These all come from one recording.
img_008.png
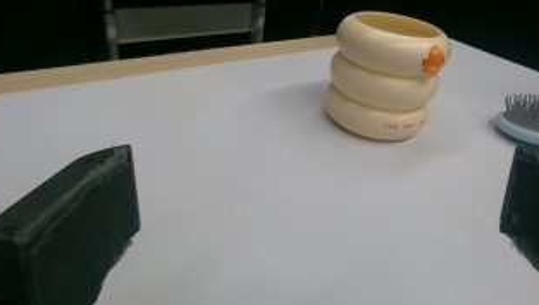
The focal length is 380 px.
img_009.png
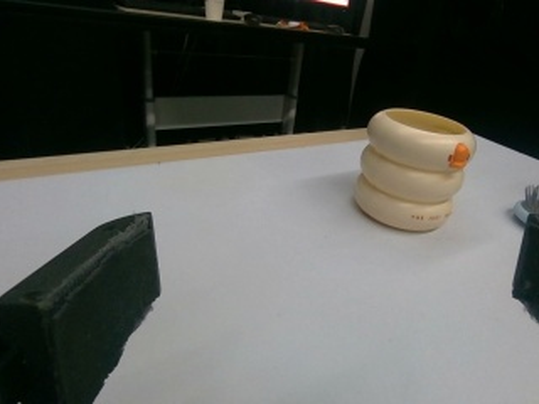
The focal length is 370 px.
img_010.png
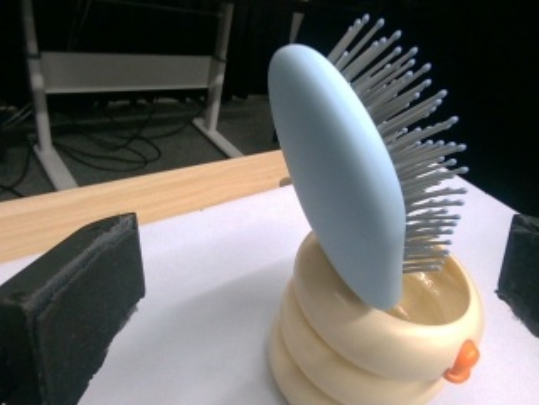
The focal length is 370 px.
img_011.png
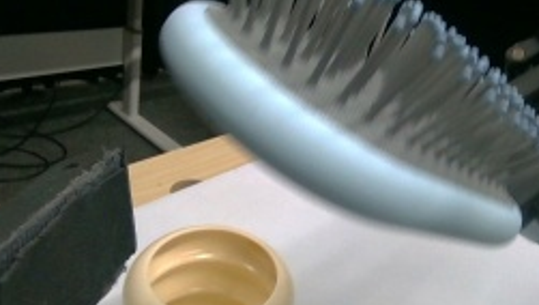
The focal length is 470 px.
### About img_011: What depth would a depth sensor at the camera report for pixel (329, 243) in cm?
~48.5cm

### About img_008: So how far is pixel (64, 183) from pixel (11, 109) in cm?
~32.2cm

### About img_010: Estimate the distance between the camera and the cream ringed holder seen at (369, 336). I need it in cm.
~15.9cm

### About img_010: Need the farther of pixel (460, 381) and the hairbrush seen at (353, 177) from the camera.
Pixel (460, 381)

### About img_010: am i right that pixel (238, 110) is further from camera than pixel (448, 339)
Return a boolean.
True

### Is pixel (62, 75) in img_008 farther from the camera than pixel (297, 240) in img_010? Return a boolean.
True

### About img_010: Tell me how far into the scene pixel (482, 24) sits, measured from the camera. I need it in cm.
~101.5cm

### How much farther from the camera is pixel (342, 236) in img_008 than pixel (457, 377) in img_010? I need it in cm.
8.4cm

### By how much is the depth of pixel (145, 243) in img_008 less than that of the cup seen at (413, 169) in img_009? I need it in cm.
9.1cm

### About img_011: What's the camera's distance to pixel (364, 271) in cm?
~45.6cm

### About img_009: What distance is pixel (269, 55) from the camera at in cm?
~182.5cm

